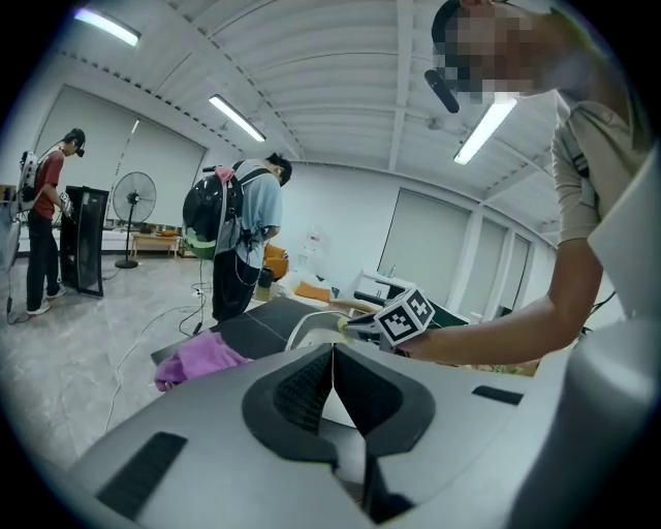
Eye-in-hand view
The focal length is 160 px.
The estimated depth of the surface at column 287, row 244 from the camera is 10.8 feet.
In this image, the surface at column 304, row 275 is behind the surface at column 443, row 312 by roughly 2.4 feet.
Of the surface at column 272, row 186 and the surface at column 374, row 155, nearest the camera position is the surface at column 272, row 186.
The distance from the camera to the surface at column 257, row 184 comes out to 2.5 feet.
